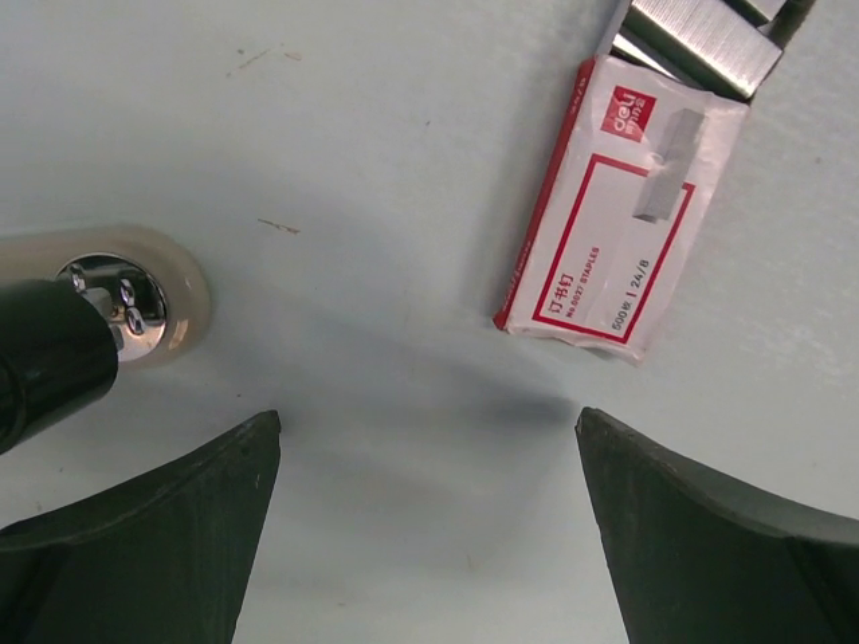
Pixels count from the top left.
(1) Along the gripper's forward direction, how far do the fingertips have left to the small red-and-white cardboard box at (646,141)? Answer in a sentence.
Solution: Ignoring sideways offset, the small red-and-white cardboard box at (646,141) is ahead of the fingertips along the tool axis by 2.9 centimeters.
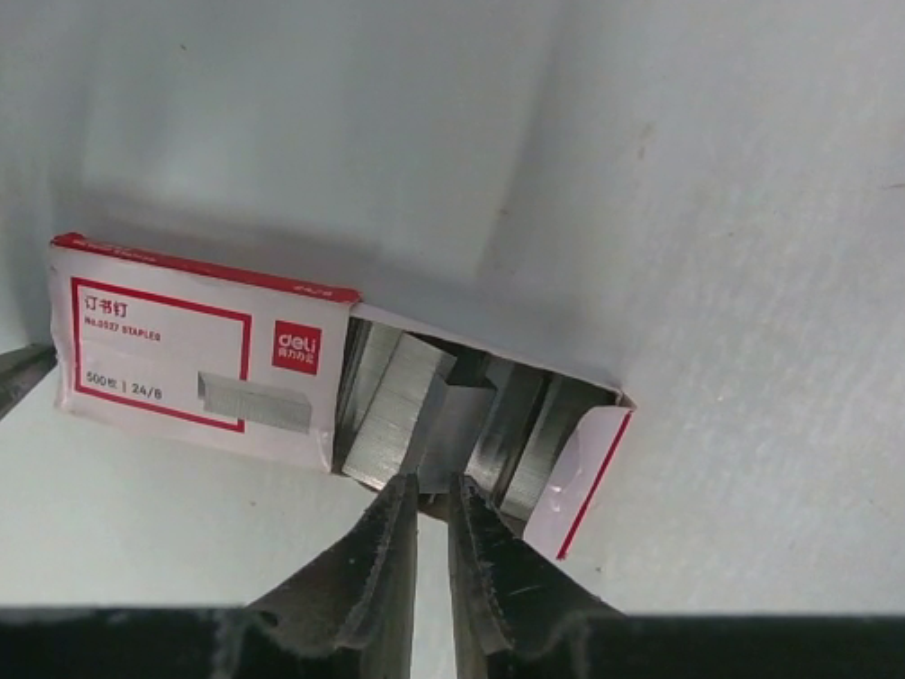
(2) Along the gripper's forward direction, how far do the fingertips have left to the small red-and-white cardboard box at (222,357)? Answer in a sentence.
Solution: Ignoring sideways offset, the small red-and-white cardboard box at (222,357) is ahead of the fingertips along the tool axis by 2.1 centimeters.
